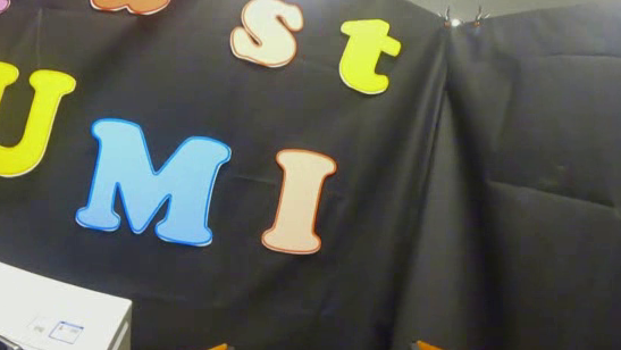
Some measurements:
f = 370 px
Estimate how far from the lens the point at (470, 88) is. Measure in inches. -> 40.5 in
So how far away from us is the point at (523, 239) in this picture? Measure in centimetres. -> 75.1 cm
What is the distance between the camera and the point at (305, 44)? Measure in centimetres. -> 97.9 cm
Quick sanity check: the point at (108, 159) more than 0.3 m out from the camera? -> yes
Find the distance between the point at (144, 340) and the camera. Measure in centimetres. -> 77.6 cm
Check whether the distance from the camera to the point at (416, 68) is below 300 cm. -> yes
